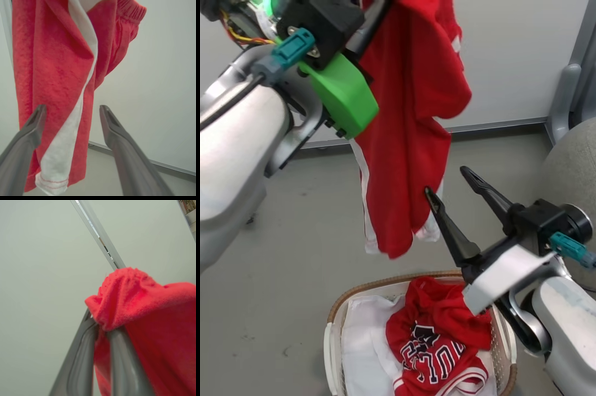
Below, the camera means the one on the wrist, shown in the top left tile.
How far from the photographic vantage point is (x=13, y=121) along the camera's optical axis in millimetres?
656

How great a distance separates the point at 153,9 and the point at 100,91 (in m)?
0.35

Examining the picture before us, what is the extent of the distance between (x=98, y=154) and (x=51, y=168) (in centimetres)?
78.1

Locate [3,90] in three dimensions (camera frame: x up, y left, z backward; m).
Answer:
(0.039, 0.467, -0.590)

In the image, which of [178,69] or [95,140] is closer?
[178,69]

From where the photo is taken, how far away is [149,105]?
2.061ft

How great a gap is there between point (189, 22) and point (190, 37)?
45mm

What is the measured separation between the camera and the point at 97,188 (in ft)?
2.04

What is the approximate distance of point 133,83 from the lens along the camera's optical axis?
616mm

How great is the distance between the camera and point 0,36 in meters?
0.56

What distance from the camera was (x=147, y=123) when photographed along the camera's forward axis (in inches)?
25.94

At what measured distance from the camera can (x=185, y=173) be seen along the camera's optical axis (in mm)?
709

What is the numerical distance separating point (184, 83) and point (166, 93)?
66 mm

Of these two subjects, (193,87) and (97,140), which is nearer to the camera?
(193,87)

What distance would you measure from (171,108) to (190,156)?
0.799 ft

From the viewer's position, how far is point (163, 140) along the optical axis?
0.66m

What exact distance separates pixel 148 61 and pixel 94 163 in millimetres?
592

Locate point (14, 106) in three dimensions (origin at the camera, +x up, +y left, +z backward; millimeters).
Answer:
(-40, 452, -659)

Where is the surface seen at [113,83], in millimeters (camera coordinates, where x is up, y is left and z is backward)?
(66, -66, -639)

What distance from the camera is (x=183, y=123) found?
613 mm
